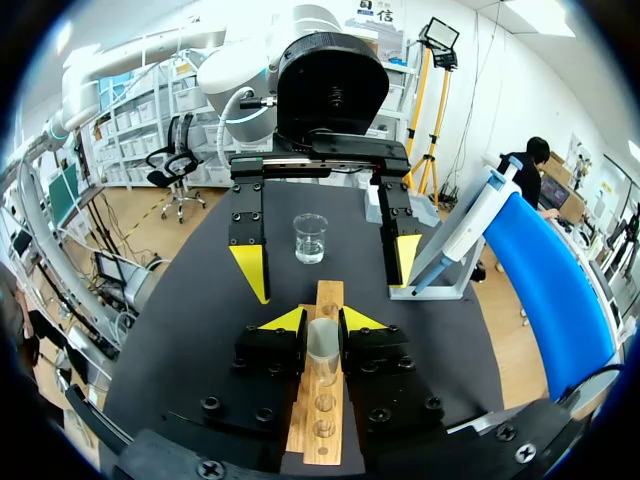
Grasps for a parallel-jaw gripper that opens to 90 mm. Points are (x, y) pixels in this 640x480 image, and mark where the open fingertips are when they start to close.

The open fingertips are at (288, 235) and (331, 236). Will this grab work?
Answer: Yes

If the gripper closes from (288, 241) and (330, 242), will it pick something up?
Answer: Yes

